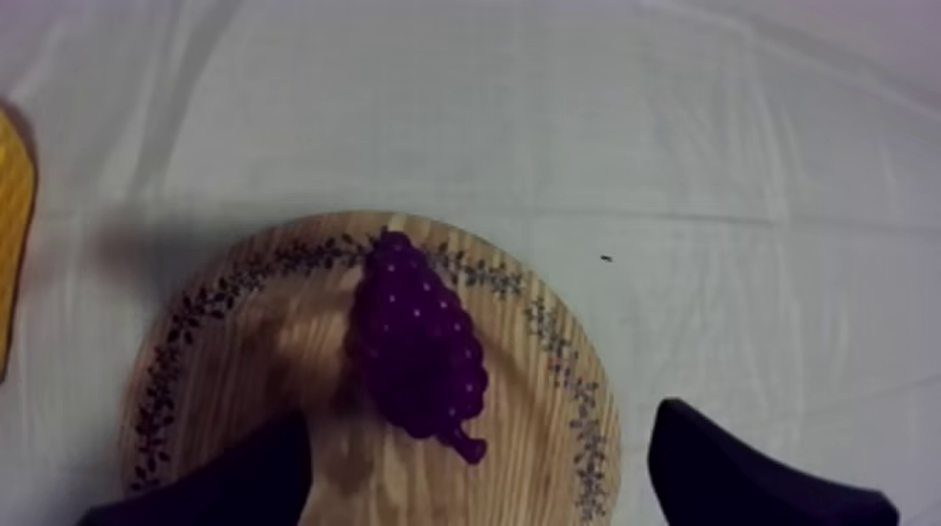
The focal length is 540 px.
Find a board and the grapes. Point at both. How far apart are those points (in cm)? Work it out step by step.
Board: pixel (209, 365), depth ≈ 32.0 cm
Grapes: pixel (416, 343), depth ≈ 34.7 cm
Gap across the image ≈ 13.6 cm
Depth gap = 34.7 - 32.0 = 2.7 cm
Total distance = √(gap across the image² + depth gap²) = √(13.6² + 2.7²) = 13.9 cm
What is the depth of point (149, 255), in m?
0.327
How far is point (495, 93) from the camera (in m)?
0.406
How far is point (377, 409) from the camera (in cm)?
35.4
